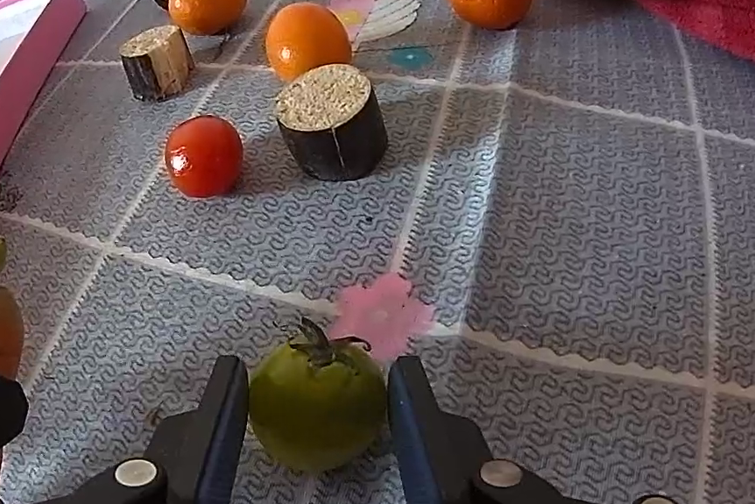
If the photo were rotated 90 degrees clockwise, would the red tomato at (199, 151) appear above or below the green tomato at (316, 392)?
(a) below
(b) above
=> (b) above
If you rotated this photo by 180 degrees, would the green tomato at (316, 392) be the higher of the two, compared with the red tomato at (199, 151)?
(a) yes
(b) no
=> (a) yes
